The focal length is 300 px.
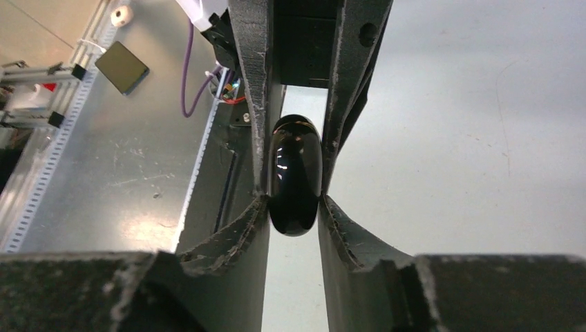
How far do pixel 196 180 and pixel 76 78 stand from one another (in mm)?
444

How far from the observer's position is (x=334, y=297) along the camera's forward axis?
8.3 centimetres

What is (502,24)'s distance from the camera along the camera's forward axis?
0.420m

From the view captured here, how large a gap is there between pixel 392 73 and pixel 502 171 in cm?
19.9

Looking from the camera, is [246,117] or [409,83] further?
[246,117]

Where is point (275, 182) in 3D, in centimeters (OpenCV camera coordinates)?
(-0.8, 0.6, 12.2)

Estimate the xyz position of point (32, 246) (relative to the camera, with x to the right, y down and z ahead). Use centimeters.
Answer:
(-47.9, 14.4, 53.5)

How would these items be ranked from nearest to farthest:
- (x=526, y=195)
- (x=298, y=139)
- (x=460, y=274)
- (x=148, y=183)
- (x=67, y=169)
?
1. (x=460, y=274)
2. (x=298, y=139)
3. (x=526, y=195)
4. (x=148, y=183)
5. (x=67, y=169)

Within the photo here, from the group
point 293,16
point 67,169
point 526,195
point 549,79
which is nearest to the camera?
point 293,16

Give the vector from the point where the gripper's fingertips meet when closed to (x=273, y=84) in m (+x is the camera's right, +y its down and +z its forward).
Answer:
(-0.011, -0.059, 0.000)

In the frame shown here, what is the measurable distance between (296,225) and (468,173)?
1.047ft

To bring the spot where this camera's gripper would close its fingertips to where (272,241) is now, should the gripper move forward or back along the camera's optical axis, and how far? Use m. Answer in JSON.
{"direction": "forward", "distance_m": 0.259}

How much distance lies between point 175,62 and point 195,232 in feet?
1.174

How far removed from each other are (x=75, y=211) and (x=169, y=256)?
631 mm

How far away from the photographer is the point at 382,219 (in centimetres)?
37.5

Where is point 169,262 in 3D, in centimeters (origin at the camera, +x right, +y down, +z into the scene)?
(-1.5, 1.2, 3.6)

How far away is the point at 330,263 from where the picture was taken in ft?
0.293

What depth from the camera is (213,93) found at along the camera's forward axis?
0.535 m

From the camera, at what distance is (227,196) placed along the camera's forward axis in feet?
1.477

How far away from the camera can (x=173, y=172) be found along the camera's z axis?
0.497 meters

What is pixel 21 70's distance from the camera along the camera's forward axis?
0.730 m

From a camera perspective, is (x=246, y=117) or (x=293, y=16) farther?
(x=246, y=117)

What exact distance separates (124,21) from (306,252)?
69.6 cm

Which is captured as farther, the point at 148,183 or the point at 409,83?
the point at 148,183

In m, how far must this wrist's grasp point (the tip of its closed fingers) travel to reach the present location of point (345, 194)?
0.261

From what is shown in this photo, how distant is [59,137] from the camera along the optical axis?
24.58 inches

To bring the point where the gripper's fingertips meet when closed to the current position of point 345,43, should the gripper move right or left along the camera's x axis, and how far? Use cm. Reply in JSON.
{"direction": "right", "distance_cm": 2.2}
